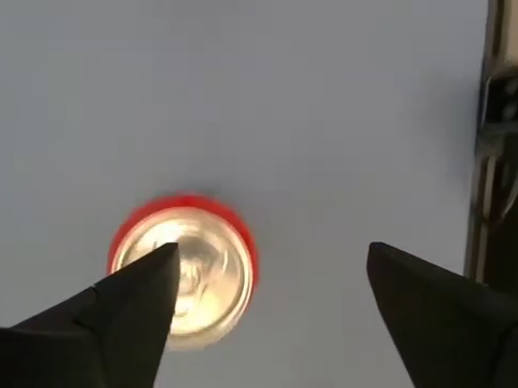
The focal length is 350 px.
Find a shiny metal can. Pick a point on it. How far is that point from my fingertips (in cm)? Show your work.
Where the fingertips would meet: at (274, 258), depth ~ 11.0 cm
Shiny metal can: at (187, 220), depth ~ 15.4 cm
Ahead = object depth - fingertip depth = 15.4 - 11.0 = 4.4 cm
Right of the fingertips ~ -3.4 cm
Down from the fingertips ~ -0.9 cm
Distance = sqrt(ahead**2 + right**2 + down**2) = sqrt(4.4**2 + (-3.4)**2 + (-0.9)**2) = 5.6 cm
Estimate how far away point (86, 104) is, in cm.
25.9
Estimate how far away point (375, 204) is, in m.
0.30
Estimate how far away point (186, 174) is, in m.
0.27
